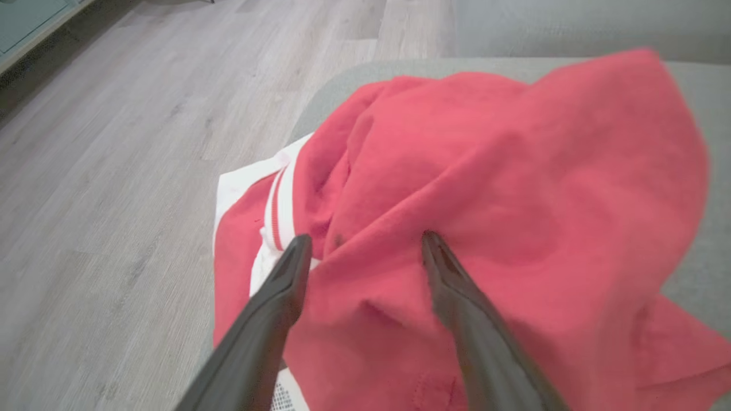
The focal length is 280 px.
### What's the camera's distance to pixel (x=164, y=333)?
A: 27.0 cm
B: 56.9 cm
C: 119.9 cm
B

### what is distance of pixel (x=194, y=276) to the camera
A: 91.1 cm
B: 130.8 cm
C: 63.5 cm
C

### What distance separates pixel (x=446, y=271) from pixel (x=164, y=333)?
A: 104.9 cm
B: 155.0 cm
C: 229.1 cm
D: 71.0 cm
D

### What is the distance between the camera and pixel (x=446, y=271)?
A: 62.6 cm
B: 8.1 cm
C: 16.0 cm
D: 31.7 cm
B

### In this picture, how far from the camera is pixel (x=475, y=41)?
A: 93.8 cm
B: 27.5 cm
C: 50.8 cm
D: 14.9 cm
C

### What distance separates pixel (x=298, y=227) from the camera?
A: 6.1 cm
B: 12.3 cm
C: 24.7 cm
B

